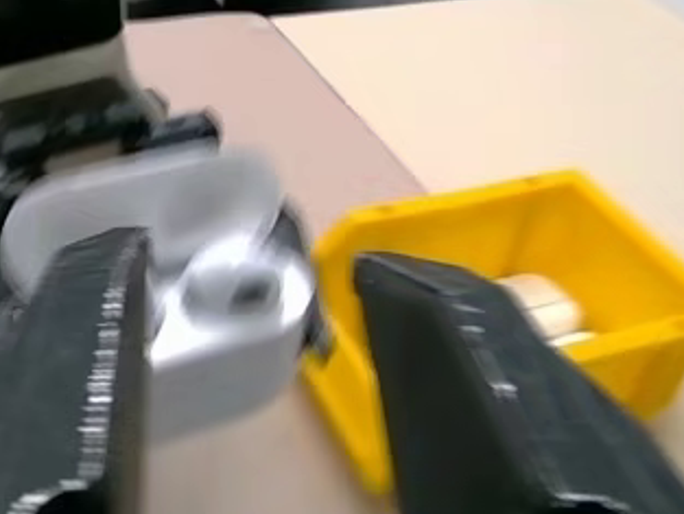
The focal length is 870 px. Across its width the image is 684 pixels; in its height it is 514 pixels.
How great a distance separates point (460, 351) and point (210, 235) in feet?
0.304

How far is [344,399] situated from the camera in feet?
1.267

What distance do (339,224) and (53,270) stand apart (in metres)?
0.329

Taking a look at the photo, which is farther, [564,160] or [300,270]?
[564,160]

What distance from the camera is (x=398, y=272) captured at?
9.3cm

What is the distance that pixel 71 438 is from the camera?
0.059 meters

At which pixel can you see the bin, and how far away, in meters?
(551, 281), 0.480 meters

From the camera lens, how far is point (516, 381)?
73 mm

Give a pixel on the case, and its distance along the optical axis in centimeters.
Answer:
(199,276), 15.0 centimeters

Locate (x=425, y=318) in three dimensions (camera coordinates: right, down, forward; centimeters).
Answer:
(0.7, 0.6, 8.3)

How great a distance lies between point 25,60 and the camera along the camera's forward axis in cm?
19.8

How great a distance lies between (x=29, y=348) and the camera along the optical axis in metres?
0.066

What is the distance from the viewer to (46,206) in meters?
0.152

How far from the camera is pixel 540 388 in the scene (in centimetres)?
7.2

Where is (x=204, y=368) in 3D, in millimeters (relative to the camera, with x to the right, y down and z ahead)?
(-24, 19, 150)

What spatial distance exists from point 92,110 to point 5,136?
24mm

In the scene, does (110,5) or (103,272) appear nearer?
(103,272)

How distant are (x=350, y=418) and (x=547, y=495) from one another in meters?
0.324

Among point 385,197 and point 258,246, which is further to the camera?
point 385,197
